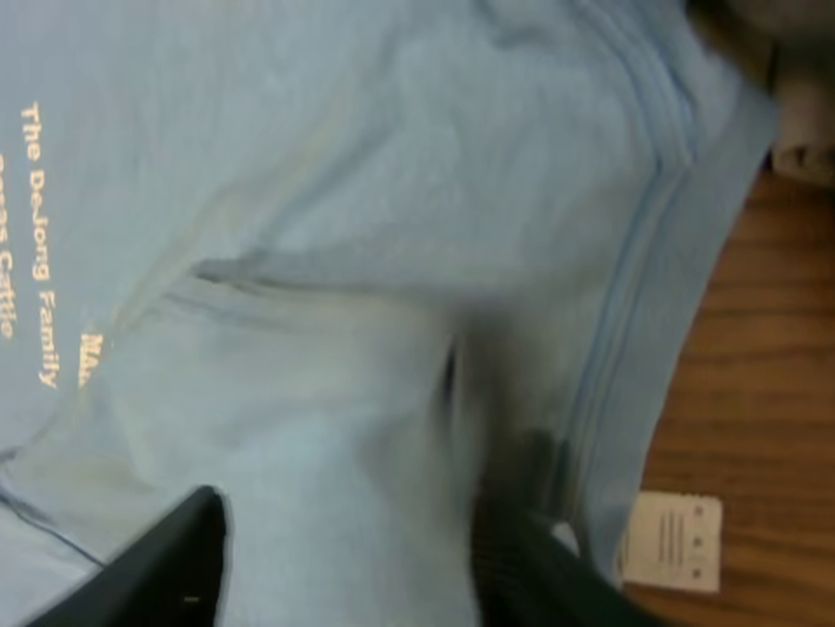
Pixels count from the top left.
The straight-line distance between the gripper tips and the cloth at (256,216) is 12 centimetres.
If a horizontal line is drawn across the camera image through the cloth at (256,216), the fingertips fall below it.
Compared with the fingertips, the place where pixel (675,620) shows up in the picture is lower.
